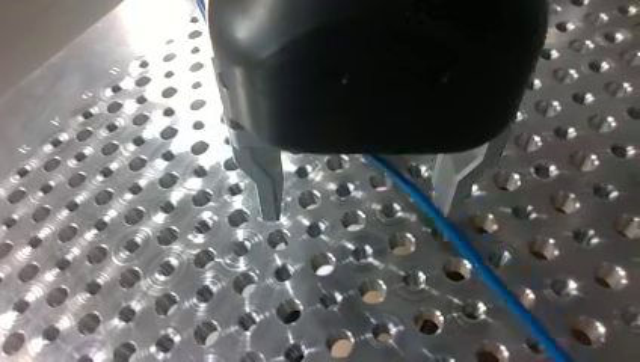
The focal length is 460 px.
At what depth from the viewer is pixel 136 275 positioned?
0.17 m

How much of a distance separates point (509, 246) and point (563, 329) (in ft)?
0.10

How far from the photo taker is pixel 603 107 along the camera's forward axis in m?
0.18

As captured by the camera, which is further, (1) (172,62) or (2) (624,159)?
(1) (172,62)

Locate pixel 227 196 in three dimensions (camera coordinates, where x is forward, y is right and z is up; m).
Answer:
(0.185, -0.040, -0.001)

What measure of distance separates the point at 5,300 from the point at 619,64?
260mm

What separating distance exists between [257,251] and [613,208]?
123 millimetres

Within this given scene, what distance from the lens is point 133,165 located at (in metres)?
0.20

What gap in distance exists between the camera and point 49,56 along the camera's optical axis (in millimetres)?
266

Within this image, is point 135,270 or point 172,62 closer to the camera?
point 135,270

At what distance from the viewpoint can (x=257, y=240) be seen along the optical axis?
0.562ft

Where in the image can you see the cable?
(467, 252)

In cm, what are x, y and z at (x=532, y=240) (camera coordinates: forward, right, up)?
(15.3, 6.9, -1.5)

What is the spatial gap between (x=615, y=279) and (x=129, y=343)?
15.9cm

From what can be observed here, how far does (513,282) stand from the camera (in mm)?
146

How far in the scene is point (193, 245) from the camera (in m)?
0.17

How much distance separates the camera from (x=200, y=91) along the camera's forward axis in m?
0.23

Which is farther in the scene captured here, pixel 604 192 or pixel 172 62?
pixel 172 62
